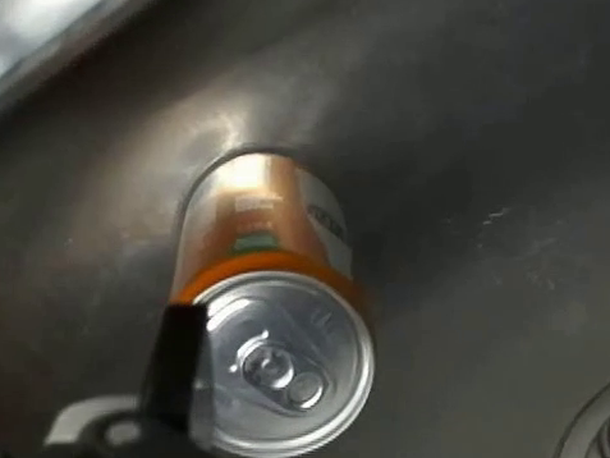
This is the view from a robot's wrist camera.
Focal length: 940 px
Give the depth of the spot at pixel 484,94 relative to the camera.
0.324 m
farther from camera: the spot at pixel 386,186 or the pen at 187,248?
I don't see a pen.
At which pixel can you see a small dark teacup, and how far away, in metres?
There isn't a small dark teacup in this view.
Is the gap between the camera and the spot at pixel 485,131 smaller than 0.6 m? Return a boolean.
true
